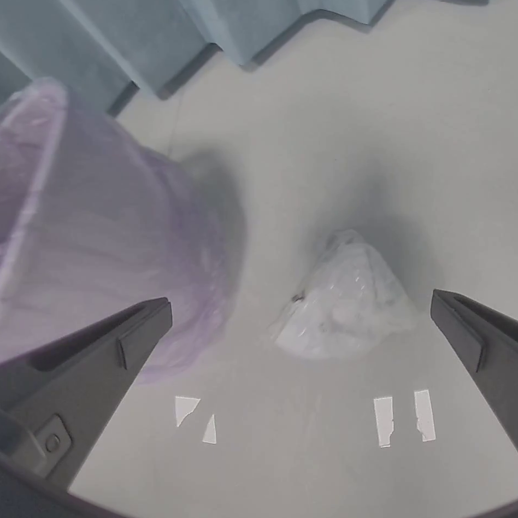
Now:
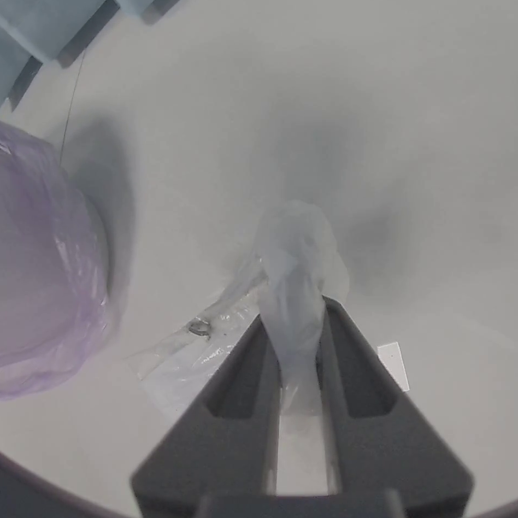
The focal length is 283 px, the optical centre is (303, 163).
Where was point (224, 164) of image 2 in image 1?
[330, 194]
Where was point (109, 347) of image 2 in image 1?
[213, 343]
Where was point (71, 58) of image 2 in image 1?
[169, 92]
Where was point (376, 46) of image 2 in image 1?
[448, 106]
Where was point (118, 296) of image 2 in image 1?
[228, 300]
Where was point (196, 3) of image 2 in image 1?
[290, 58]
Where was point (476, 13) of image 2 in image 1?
out of view
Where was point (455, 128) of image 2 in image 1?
[511, 173]
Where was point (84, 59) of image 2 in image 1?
[183, 95]
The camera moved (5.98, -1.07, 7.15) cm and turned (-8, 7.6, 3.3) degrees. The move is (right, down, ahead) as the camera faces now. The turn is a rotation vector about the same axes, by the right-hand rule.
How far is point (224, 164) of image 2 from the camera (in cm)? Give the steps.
Match in image 1: (330, 194)
Lens distortion: small
Without the rotation = (330, 194) rotated by (8, -7.6, -3.3) degrees = (293, 154)
Parallax in x = 293 − 224 = 69 px
Pixels from centre = 293 − 303 = -10 px
Depth = (focal length × move right − pixels from centre × move ahead) ÷ parallax = (283 × 5.98 − (-10) × 7.15) ÷ 69 = (1692.34 − (-71.5)) ÷ 69 = 1763.84 ÷ 69 = 25.6 cm
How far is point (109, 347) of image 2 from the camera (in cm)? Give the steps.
Match in image 1: (213, 343)
Lens distortion: too large to triangulate
Depth ≈ 20.4 cm
